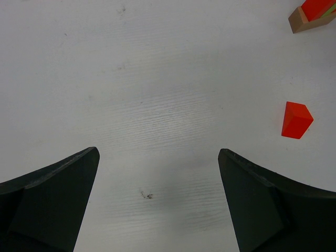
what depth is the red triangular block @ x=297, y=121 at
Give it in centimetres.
25.6 cm.
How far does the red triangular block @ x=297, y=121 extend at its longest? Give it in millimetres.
47 mm.
